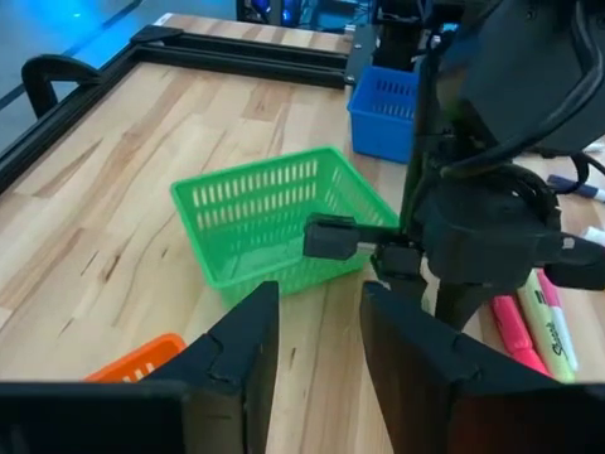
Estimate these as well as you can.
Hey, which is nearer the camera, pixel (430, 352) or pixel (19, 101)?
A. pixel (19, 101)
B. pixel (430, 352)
B. pixel (430, 352)
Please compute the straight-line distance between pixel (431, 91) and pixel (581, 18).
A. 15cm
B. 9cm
B. 9cm
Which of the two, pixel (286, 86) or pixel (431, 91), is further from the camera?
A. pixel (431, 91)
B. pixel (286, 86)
B. pixel (286, 86)
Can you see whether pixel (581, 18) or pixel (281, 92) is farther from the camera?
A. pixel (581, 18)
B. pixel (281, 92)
B. pixel (281, 92)
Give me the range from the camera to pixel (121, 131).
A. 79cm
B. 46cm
B. 46cm
